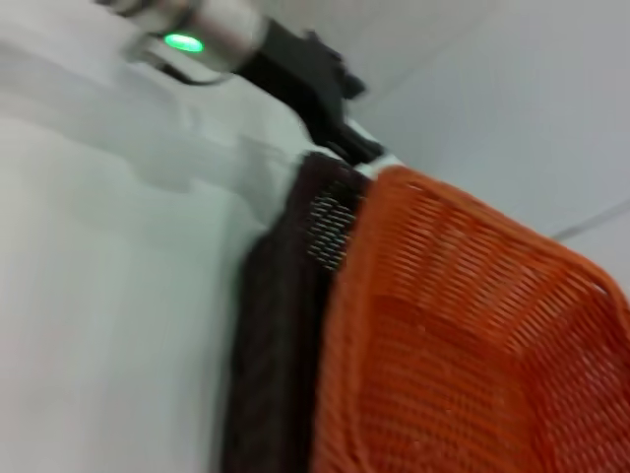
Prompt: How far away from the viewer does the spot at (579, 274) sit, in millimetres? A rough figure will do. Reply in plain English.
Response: Roughly 562 mm from the viewpoint.

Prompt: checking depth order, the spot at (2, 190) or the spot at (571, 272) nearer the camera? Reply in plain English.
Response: The spot at (2, 190) is nearer.

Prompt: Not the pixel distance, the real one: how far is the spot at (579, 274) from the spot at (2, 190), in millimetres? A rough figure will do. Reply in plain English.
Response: About 480 mm, straight-line.

